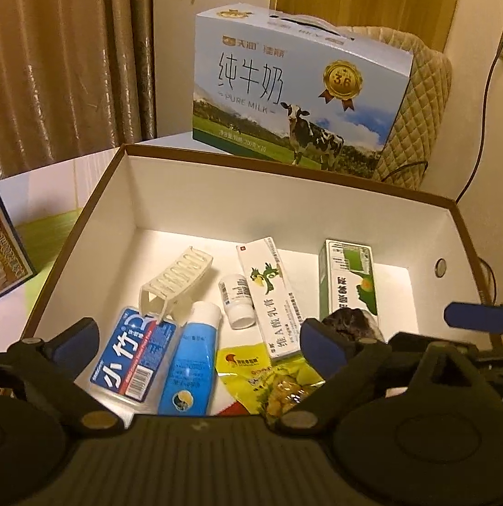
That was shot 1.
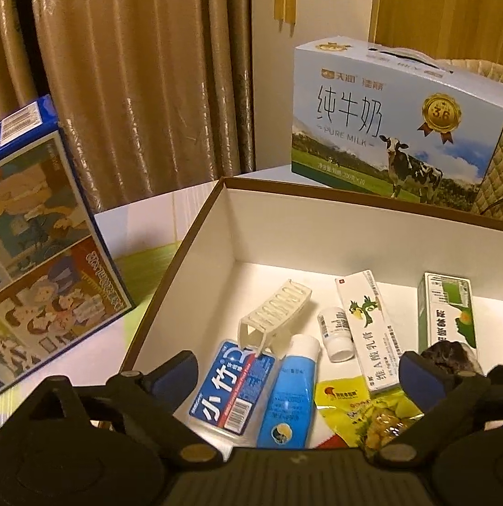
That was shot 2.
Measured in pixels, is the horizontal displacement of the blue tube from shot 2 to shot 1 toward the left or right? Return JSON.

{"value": "left"}

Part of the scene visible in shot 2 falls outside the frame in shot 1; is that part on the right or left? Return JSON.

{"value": "left"}

